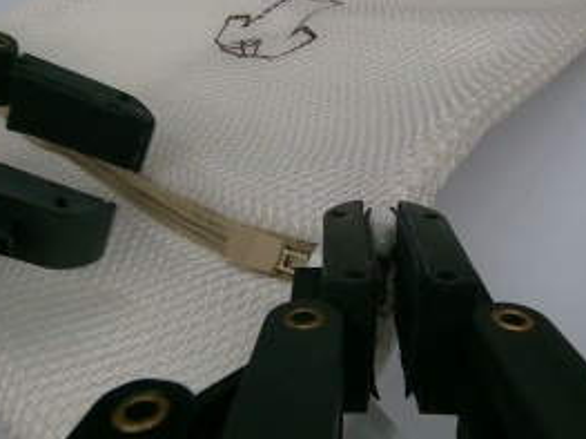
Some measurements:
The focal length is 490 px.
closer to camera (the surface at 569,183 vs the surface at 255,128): surface at 569,183
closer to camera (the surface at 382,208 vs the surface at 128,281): surface at 382,208
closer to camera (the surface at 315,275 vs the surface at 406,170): surface at 315,275
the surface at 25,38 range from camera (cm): 27.6
